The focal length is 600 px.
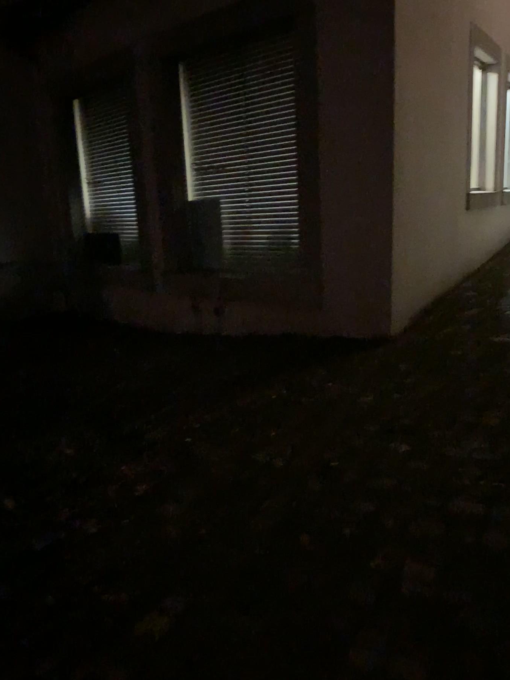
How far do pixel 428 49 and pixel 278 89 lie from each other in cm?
104

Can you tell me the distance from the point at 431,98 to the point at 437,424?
8.52 feet

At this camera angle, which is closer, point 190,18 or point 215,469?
point 215,469

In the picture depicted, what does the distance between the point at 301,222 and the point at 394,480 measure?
2.34 metres

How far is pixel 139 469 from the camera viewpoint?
2.60 metres

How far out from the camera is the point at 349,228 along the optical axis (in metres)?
3.84

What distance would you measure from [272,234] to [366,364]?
1.56 m

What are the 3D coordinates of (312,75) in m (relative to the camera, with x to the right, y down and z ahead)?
(0.36, -1.67, 3.79)

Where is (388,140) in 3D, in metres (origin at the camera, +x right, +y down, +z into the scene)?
(0.79, -1.18, 3.56)

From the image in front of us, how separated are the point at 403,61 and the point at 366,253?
3.91 feet

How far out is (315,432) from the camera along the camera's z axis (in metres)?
2.72

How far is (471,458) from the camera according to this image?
232cm

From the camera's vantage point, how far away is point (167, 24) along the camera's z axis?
181 inches

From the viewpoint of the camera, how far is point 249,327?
4.53 m

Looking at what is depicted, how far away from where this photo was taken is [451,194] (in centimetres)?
469

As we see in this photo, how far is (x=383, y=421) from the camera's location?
8.97 ft

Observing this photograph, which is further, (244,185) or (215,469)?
(244,185)

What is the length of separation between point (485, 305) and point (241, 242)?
6.38 feet

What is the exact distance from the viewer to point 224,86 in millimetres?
4668

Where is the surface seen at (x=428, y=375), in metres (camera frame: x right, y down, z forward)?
(0.91, 0.19, 3.15)
